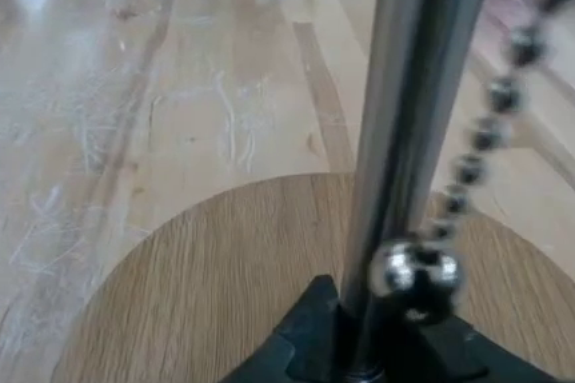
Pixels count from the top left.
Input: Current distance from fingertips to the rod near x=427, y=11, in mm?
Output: Estimated at 73 millimeters.
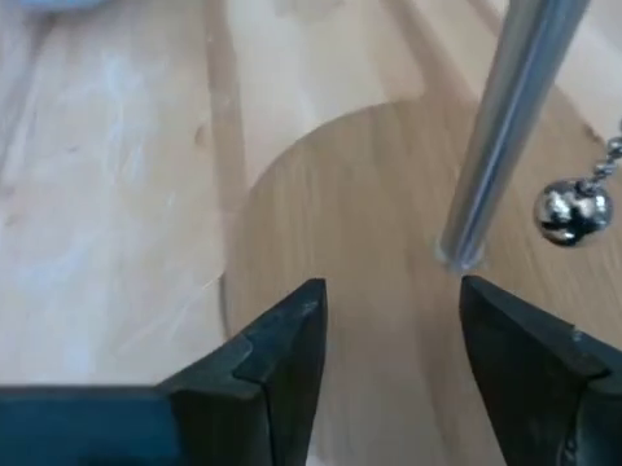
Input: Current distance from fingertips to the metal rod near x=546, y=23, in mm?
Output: Estimated at 70 millimeters.
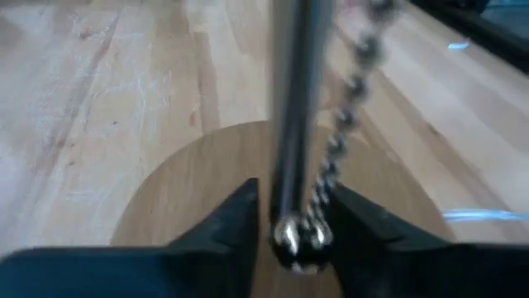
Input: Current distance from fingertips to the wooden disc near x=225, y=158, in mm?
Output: Estimated at 83 millimeters.
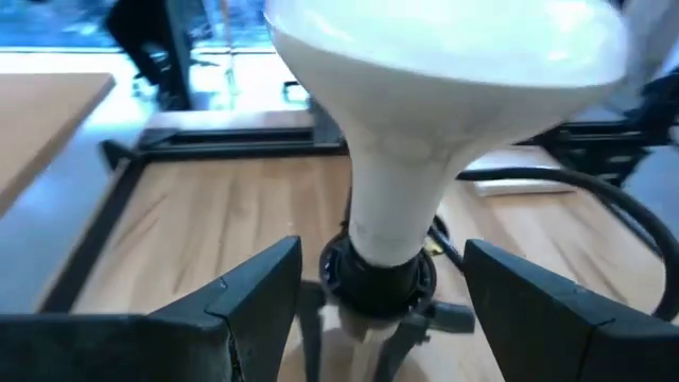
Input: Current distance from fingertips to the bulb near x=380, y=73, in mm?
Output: Estimated at 57 millimeters.
